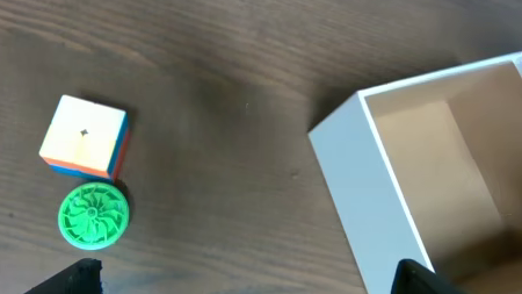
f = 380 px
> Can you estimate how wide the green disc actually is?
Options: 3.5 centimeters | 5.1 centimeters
5.1 centimeters
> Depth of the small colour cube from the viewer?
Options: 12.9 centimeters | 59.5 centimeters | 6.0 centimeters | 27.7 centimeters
27.7 centimeters
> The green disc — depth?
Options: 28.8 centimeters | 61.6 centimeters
28.8 centimeters
